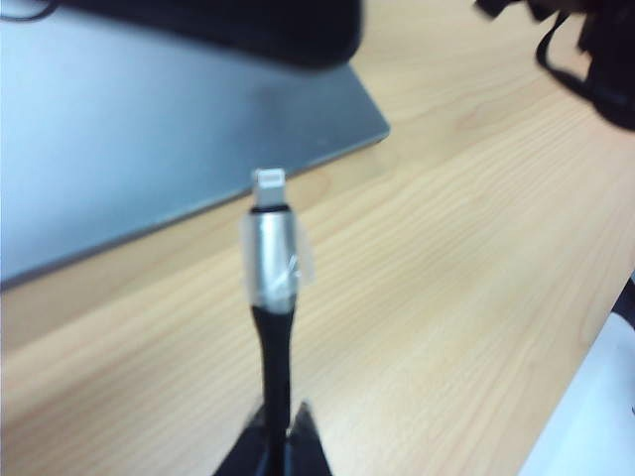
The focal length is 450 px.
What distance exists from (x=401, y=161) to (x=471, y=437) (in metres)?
0.169

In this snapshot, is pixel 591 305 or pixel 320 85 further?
pixel 591 305

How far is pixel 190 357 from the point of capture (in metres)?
0.176

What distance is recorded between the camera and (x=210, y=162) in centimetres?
19.4

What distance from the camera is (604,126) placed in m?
0.522

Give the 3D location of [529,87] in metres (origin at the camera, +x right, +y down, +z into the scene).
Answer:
(0.203, -0.151, 0.452)

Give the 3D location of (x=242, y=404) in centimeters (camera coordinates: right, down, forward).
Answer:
(-3.3, 6.6, 18.0)

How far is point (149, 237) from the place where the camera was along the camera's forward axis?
0.609 ft

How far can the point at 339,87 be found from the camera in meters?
0.261

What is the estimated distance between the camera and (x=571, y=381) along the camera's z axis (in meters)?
0.300

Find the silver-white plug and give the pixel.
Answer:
(269, 184)

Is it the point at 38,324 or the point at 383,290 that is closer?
the point at 38,324

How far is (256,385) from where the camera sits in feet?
0.610

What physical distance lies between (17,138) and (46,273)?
1.88 inches

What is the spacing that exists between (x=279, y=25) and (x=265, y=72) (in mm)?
147

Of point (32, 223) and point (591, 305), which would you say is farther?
point (591, 305)

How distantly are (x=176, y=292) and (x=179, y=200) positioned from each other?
3.7 centimetres

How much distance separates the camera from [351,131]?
0.252m
